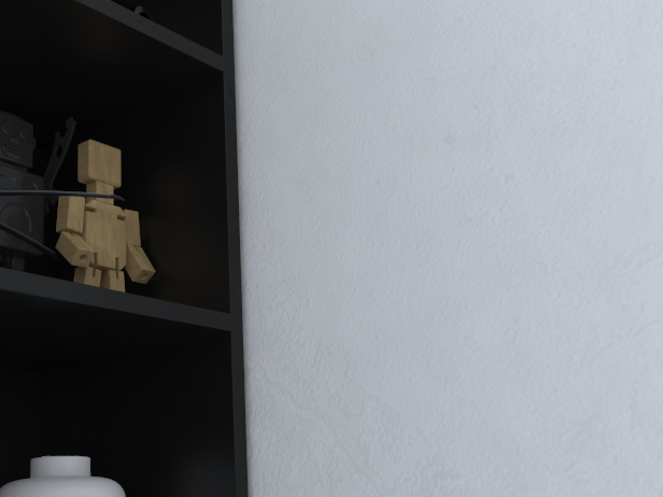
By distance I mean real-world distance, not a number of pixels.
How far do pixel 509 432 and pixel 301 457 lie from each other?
237 mm

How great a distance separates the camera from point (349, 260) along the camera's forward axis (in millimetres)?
985

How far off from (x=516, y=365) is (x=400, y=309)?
0.14m

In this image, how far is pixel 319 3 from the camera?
1.08 metres

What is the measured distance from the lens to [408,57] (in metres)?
0.99

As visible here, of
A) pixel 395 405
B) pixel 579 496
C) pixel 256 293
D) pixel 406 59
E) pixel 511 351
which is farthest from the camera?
pixel 256 293

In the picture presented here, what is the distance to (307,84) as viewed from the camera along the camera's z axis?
107cm

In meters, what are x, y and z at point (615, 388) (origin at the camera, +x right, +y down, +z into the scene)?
(0.23, 0.12, 0.79)

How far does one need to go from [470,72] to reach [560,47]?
91 millimetres

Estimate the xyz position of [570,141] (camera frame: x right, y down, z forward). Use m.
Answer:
(0.21, -0.09, 0.86)

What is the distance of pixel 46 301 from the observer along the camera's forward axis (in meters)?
0.86

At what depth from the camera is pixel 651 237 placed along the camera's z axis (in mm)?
797

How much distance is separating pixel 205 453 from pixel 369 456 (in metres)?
0.20

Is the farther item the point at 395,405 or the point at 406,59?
the point at 406,59

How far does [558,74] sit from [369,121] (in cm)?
21

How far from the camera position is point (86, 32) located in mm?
1015

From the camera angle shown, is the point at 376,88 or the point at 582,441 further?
the point at 376,88

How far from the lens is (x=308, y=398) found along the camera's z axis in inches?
38.7

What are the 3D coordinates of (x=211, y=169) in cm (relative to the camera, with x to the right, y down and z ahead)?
(-14, -9, 110)

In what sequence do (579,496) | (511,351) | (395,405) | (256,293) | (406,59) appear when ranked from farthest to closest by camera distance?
1. (256,293)
2. (406,59)
3. (395,405)
4. (511,351)
5. (579,496)

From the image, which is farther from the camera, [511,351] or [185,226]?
[185,226]

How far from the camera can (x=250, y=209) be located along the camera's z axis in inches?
42.8

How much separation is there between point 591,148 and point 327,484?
41 cm
